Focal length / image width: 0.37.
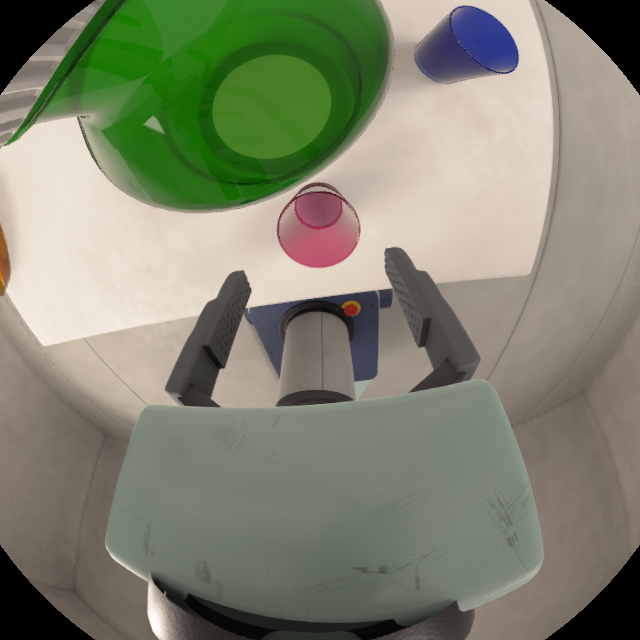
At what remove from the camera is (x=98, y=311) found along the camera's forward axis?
336 mm

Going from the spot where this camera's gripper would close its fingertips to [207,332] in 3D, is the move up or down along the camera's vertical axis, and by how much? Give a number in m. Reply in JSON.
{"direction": "down", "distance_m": 0.034}

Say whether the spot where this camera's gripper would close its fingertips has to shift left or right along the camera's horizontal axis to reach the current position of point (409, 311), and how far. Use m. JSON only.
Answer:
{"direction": "right", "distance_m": 0.040}

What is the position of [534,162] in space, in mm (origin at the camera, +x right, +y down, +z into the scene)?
(291, -214, 171)

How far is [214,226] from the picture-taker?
25.4 cm

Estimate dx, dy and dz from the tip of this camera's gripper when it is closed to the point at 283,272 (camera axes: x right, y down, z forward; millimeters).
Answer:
(-45, -33, 169)

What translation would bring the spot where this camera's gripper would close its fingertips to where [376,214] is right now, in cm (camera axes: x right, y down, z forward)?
(6.9, -9.3, 11.8)

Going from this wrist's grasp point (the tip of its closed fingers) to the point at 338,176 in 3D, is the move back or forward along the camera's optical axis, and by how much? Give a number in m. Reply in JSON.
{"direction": "forward", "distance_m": 0.089}

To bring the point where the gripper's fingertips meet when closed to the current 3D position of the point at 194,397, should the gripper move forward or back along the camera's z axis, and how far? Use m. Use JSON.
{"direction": "back", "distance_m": 0.063}

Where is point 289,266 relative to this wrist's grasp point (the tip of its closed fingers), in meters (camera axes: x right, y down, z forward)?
(-0.036, -0.040, 0.164)

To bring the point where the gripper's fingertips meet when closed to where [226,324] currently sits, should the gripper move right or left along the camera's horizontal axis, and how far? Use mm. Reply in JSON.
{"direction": "left", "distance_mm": 40}

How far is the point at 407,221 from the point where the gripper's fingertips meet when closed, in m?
0.185

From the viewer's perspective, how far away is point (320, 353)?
45.5 cm

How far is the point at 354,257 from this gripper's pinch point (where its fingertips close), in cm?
17.0

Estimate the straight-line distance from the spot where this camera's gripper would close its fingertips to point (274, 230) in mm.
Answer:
160

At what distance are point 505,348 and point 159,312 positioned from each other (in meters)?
1.535

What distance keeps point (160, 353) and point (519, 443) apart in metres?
3.704

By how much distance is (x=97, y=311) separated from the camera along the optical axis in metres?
0.336

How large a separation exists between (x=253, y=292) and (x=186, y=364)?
25.4 cm

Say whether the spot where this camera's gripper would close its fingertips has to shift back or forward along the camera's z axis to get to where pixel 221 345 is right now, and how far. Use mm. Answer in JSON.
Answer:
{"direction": "back", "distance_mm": 36}
